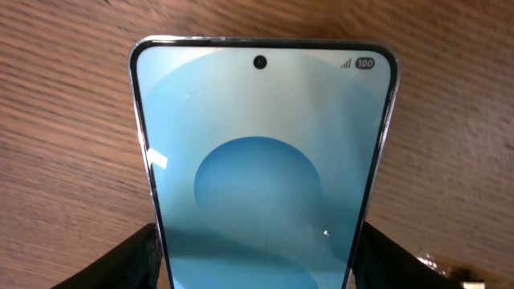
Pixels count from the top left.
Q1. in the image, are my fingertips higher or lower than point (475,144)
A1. Lower

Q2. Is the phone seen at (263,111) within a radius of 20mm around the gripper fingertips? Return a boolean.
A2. False

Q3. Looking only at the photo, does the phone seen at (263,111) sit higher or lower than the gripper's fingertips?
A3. Higher

